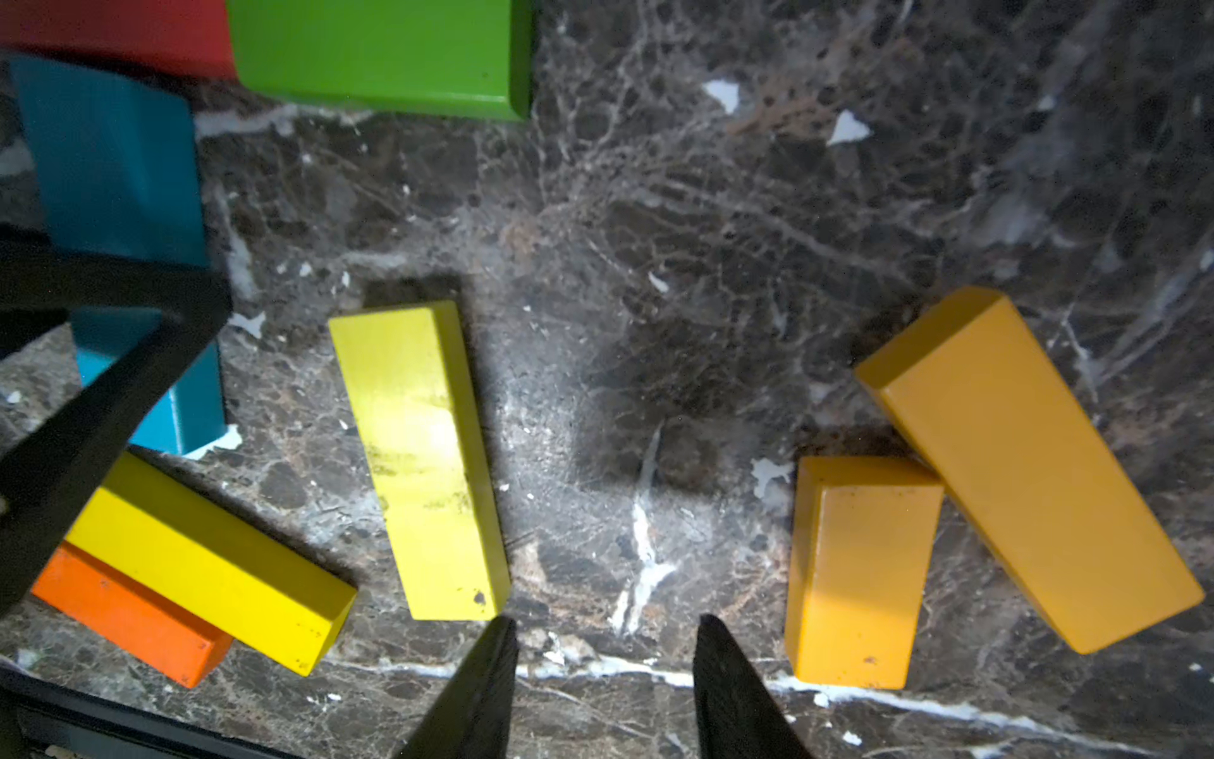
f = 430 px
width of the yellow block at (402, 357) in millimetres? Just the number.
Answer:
31
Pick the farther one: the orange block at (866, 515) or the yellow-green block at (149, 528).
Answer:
yellow-green block
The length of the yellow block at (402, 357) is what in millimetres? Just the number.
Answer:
88
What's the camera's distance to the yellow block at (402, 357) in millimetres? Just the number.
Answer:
106
